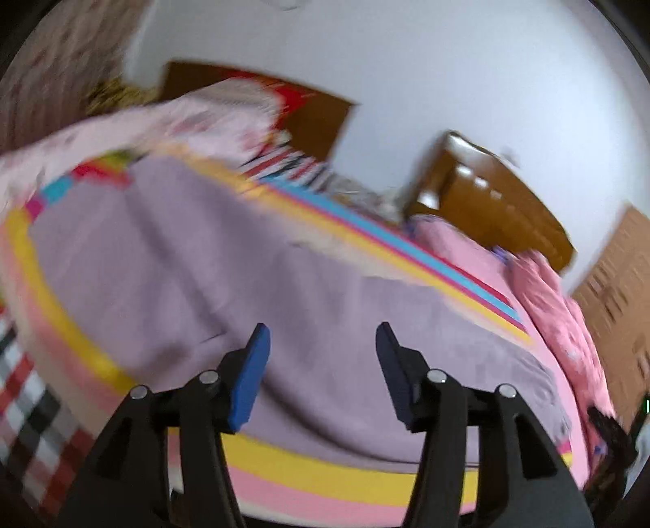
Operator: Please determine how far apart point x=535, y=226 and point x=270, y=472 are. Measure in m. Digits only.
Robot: 2.27
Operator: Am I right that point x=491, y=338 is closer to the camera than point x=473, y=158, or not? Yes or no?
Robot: yes
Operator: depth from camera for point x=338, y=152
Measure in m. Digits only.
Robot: 1.55
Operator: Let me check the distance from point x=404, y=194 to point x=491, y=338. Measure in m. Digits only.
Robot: 1.44
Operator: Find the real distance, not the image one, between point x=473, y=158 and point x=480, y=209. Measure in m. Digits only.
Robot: 0.36
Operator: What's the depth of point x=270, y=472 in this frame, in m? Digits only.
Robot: 0.13
